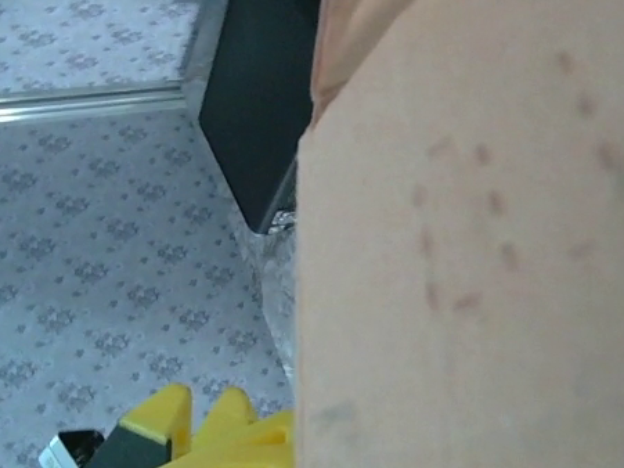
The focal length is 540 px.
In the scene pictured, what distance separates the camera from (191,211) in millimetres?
940

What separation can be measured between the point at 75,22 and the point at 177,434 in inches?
27.00

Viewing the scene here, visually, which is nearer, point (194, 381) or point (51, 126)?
point (194, 381)

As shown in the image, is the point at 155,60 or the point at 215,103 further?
the point at 155,60

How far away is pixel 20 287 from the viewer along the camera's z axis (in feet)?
2.57

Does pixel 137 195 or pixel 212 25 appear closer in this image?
pixel 212 25

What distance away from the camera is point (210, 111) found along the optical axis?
27.72 inches

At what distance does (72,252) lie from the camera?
0.83 meters

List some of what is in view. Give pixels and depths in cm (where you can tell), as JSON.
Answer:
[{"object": "black case", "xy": [259, 105], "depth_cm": 58.9}, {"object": "paper box", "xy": [529, 245]}]

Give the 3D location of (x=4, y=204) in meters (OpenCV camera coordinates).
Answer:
(-0.470, -0.045, 0.818)

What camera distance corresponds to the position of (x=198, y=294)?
887 millimetres

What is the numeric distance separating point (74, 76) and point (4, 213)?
0.25 m

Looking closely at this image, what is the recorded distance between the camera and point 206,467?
72mm

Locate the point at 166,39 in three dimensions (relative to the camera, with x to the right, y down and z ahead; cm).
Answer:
(-23.8, -31.9, 88.0)

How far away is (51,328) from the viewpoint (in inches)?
30.63

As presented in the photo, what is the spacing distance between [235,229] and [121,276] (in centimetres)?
19.5

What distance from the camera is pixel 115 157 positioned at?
3.022 ft

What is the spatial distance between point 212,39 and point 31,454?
0.64m
